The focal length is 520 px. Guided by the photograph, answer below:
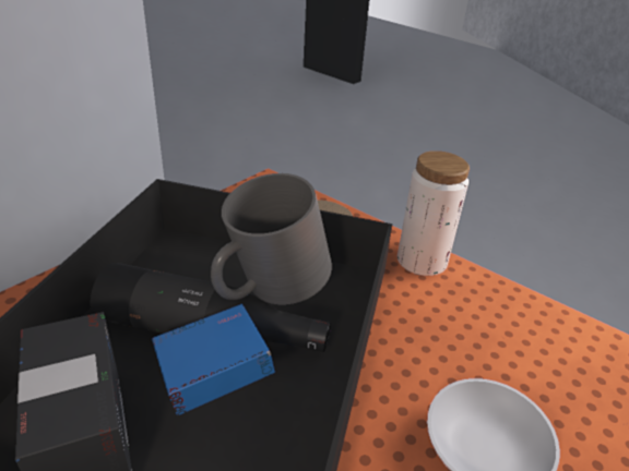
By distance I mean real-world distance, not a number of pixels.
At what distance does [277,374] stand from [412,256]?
0.230 m

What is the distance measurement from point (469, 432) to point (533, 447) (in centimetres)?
5.7

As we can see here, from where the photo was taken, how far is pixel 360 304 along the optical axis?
60.0 cm

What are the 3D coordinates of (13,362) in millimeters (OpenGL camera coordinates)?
(-261, -111, -482)

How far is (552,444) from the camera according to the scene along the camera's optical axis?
17.04 inches

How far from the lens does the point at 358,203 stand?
2.234 m

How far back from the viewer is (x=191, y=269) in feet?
2.091

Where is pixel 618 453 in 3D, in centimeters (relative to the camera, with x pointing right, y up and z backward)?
(28.2, -20.3, -45.3)

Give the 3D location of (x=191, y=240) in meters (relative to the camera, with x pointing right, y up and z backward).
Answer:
(-0.157, -0.006, -0.686)

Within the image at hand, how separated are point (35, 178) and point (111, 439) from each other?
2.158ft

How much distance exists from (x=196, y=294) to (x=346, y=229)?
0.668ft

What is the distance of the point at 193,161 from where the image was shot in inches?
96.40

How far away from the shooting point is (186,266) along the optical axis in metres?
0.642

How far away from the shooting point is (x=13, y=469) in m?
0.428

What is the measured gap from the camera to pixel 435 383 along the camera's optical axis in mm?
513

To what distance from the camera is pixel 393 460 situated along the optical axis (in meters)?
0.443

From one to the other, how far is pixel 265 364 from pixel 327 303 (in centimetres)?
17.4
